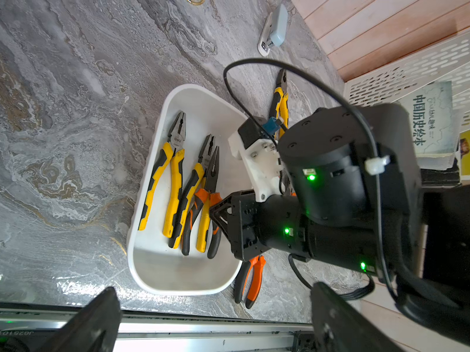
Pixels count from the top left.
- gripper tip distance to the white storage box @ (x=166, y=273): 19.1 cm
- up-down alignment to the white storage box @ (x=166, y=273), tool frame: down by 13.4 cm
